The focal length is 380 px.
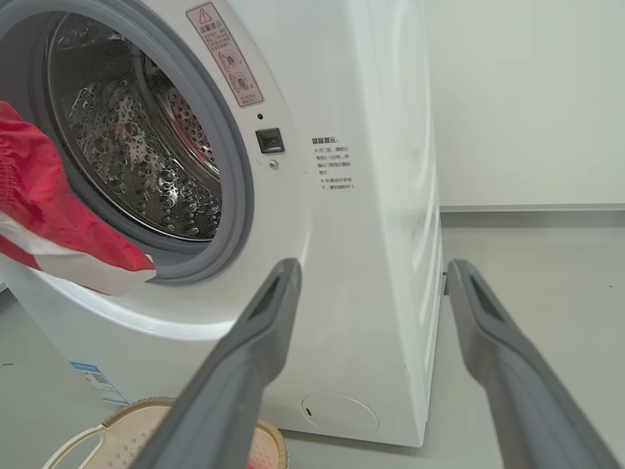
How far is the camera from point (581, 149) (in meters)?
0.743

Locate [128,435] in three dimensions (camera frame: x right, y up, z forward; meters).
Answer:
(-0.250, -0.273, 0.512)

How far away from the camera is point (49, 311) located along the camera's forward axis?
1.854ft

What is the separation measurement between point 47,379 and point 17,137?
2.636 ft

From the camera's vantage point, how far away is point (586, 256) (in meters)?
0.753

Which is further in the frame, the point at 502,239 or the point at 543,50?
the point at 502,239

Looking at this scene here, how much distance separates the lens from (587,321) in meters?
0.606

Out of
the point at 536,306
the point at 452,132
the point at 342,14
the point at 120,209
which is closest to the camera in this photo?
the point at 342,14

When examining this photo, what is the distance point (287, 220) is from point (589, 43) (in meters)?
0.700

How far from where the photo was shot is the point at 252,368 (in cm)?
7.6

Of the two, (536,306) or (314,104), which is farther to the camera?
(536,306)

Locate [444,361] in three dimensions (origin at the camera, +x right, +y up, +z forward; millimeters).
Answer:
(226, -220, 617)

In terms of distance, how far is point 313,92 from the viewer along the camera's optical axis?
281 millimetres

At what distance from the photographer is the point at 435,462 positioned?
47.5 cm

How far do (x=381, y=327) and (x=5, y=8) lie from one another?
0.438 m

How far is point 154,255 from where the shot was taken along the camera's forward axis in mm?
485

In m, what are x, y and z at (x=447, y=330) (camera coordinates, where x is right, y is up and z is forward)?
(0.247, -0.177, 0.666)

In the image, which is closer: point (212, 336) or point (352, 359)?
point (352, 359)

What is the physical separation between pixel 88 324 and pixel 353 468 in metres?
0.423

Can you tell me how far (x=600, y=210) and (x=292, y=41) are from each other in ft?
2.782

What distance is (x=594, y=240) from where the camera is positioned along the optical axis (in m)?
0.791

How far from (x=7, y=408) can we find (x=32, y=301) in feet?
1.360

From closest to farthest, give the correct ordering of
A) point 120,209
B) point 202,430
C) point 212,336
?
point 202,430
point 212,336
point 120,209
